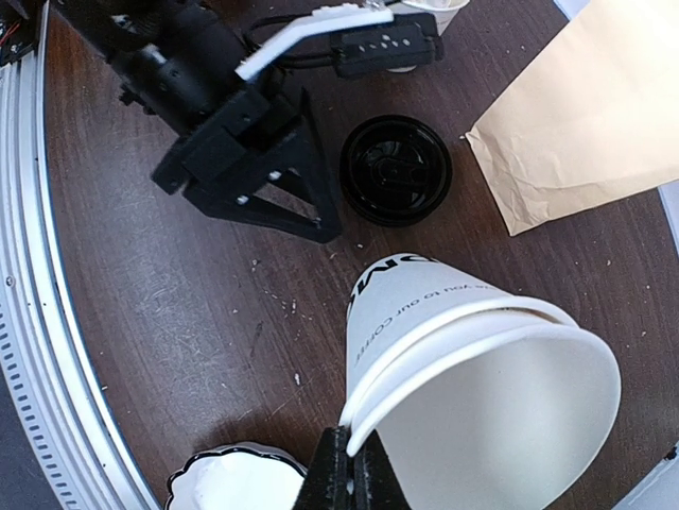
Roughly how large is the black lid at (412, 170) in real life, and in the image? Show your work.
Physical span ≈ 8.8 cm
Edges: (341, 170), (451, 170)
Span in the image = 451 - 341 = 110 px
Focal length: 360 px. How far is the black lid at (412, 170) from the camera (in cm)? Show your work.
Distance from the camera = focal length · physical span / span in the image = 360 · 8.8 / 110 = 28.8 cm
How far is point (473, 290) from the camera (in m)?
0.101
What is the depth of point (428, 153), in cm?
28.5
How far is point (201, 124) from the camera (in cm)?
13.8
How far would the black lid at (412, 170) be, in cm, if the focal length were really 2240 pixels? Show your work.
Distance from the camera = focal length · physical span / span in the image = 2240 · 8.8 / 110 = 179.2 cm
